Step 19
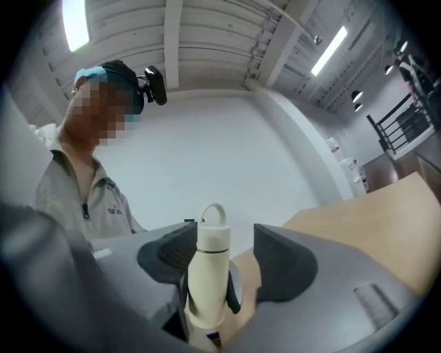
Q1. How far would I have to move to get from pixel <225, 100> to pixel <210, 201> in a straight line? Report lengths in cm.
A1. 138.1

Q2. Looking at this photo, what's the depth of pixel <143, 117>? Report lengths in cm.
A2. 96.6

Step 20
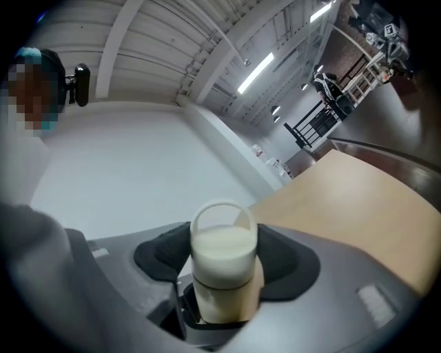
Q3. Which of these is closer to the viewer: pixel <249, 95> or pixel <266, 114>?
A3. pixel <249, 95>

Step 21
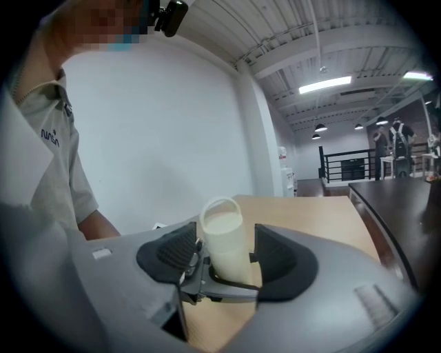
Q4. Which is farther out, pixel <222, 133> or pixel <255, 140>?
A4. pixel <255, 140>

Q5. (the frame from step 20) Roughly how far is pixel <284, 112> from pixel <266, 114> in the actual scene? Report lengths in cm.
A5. 92.9

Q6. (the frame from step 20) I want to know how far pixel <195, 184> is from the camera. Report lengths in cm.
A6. 95.6

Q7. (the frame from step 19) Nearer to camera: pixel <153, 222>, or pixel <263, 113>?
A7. pixel <153, 222>

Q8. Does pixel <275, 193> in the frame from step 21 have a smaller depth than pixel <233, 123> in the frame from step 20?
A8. Yes

